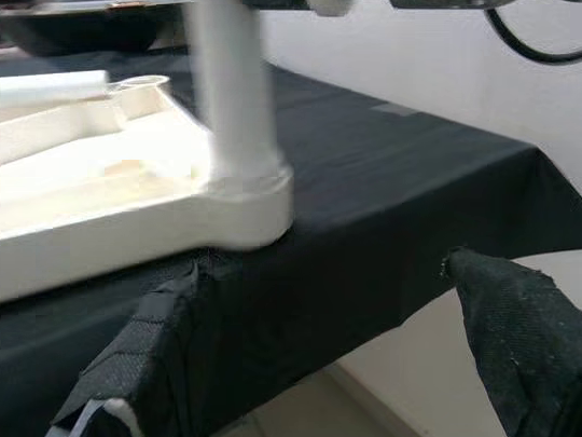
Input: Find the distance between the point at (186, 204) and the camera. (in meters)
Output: 0.259
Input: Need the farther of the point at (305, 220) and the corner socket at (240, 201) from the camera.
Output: point at (305, 220)
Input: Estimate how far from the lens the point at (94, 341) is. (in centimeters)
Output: 22.7
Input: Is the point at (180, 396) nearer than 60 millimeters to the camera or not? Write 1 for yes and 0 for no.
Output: 0
